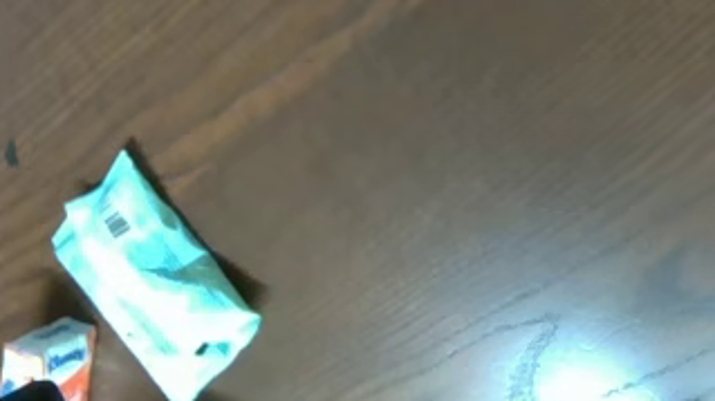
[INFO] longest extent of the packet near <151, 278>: 12.8 cm
